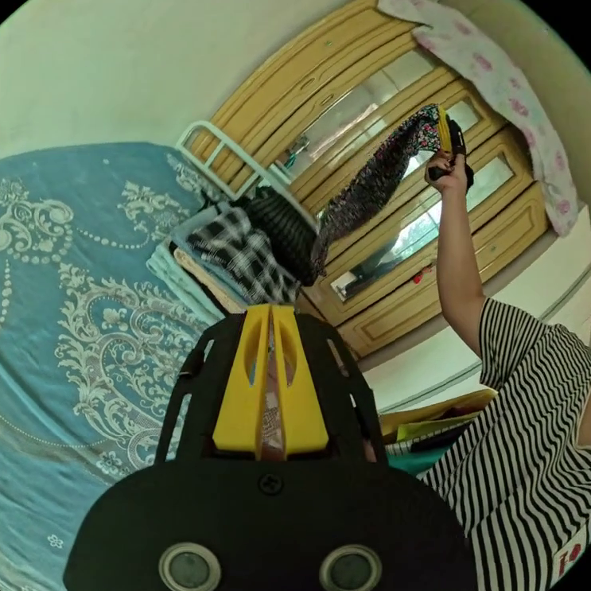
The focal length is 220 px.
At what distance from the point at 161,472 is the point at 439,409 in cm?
110.2

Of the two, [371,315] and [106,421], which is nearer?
[106,421]

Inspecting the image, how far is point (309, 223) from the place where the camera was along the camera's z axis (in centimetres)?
123.2

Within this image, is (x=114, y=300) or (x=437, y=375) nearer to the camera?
(x=114, y=300)

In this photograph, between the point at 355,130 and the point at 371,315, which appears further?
the point at 371,315

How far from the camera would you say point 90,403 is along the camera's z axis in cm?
27.1

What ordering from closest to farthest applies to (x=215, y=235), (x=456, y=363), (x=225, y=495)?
(x=225, y=495)
(x=215, y=235)
(x=456, y=363)

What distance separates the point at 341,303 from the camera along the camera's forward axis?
1.647m

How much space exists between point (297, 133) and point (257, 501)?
5.015 feet

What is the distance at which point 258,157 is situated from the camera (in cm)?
123.3

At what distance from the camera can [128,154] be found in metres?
0.759

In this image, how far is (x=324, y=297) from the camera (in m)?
1.653

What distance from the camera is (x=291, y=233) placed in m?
0.977

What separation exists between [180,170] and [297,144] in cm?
72.9

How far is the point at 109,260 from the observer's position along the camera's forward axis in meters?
0.469

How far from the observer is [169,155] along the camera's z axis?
1.023 m

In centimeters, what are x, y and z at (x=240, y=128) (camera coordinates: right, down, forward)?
(-31.2, -105.4, 116.3)

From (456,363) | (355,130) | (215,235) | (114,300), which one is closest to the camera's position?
(114,300)

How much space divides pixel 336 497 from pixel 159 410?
19.05 inches

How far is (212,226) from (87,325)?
0.420m

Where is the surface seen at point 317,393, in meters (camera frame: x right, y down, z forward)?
(0.008, 0.035, 0.075)

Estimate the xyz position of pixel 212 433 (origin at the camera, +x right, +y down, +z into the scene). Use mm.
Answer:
(-25, 43, 58)

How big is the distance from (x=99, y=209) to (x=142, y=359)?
527 millimetres
